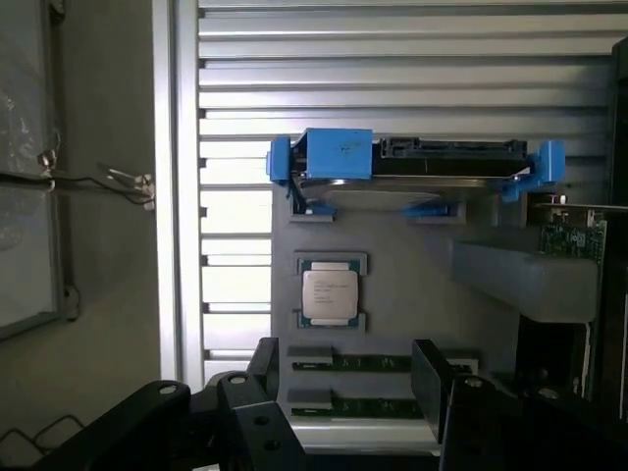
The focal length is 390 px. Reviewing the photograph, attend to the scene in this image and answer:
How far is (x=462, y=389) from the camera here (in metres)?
0.10

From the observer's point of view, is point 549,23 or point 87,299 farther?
point 87,299

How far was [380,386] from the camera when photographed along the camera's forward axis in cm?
31.1

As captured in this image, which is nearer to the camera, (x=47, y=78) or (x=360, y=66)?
(x=360, y=66)

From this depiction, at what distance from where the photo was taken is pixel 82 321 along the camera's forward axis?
1.16 m

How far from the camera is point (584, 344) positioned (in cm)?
23.5

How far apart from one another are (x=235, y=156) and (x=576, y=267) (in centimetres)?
24.5

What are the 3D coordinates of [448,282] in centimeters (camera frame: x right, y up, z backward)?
(10.8, -3.4, -30.8)

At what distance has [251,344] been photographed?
0.32 meters

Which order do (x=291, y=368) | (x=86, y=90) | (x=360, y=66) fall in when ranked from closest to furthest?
(x=291, y=368) → (x=360, y=66) → (x=86, y=90)

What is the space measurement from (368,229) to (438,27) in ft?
0.56

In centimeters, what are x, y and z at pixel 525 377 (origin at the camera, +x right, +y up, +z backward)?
(15.5, -10.0, -27.9)

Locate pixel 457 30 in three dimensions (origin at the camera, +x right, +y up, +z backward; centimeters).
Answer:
(11.5, 16.7, -30.5)

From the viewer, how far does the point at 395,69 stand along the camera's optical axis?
1.013 feet

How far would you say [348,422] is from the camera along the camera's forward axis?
1.037ft

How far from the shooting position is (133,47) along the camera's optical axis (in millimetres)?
1101

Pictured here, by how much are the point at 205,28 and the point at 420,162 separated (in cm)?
24.4

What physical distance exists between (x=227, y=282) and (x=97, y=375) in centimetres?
109.5

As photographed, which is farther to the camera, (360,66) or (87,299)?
(87,299)

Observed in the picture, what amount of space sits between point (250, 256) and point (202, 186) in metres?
0.07

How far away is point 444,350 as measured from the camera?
30.8cm

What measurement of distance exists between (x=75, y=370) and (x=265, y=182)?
118.3 centimetres

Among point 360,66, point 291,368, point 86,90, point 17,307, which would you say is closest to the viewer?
point 291,368
